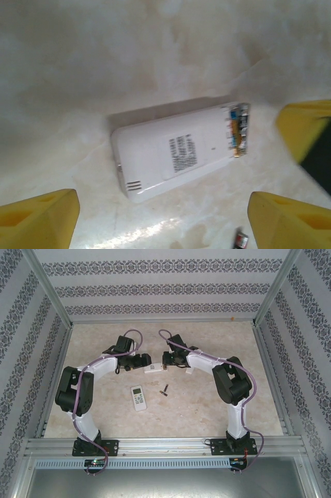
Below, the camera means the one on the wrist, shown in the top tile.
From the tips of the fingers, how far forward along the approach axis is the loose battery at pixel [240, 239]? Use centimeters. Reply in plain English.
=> Along where the gripper points, the separation between its tips and the loose battery at pixel [240, 239] is 6.7 centimeters.
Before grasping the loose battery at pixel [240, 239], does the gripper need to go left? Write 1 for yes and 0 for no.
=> 0
